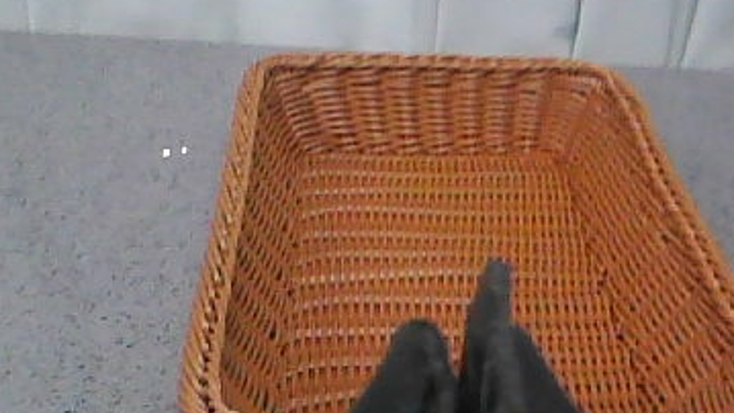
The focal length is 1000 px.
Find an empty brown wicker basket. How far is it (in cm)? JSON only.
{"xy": [636, 217], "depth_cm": 54.7}
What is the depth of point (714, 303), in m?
0.46
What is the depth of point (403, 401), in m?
0.10
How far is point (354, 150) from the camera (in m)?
0.65
